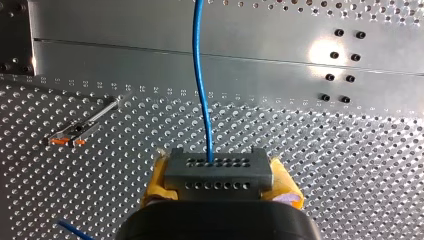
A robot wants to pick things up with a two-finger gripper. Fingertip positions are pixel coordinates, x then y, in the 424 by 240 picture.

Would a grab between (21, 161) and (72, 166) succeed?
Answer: No

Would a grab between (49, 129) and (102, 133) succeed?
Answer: Yes

